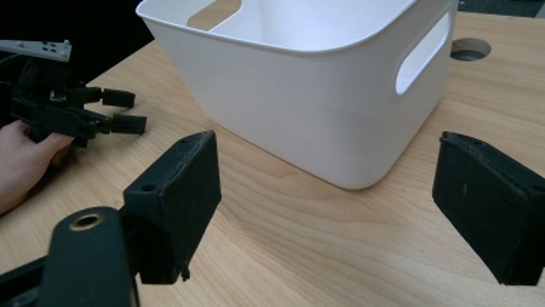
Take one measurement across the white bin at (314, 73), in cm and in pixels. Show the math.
True size ≈ 24.6 cm
Opposite edges: (183, 78), (444, 78)
Apparent size = 444 - 183 = 261 px
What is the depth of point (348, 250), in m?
0.238
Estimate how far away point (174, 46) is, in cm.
26.6
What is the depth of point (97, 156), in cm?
39.7
